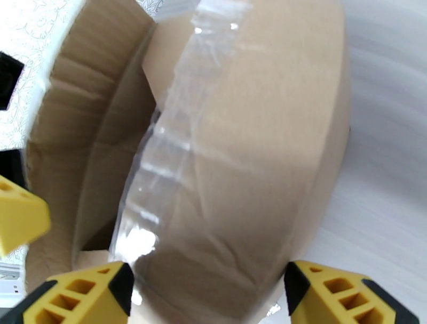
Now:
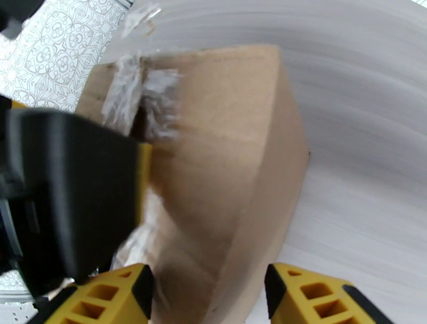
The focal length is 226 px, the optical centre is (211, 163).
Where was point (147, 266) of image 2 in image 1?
on the gripper
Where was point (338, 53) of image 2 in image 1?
[370, 45]
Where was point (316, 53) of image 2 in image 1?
[350, 43]
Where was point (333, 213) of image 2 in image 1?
[362, 196]
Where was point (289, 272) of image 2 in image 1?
on the gripper
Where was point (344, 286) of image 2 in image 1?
on the gripper
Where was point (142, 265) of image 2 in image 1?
on the gripper
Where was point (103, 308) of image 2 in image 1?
on the gripper
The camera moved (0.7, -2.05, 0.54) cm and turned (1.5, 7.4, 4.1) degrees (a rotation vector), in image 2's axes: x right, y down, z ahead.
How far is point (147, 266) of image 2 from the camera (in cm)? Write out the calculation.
Same point in image 1: it moves with the camera, so can't triangulate
Estimated depth: about 8.5 cm
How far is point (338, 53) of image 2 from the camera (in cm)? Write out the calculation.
Same point in image 1: (370, 45)
Lens distortion: too large to triangulate
Estimated depth: about 20.3 cm
